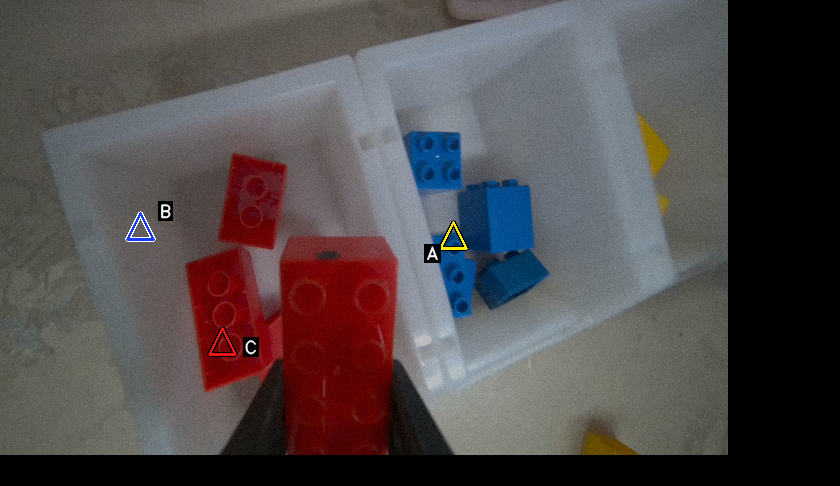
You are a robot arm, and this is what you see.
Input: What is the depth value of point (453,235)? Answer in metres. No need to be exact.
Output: 0.18
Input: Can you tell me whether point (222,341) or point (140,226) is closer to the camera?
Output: point (140,226)
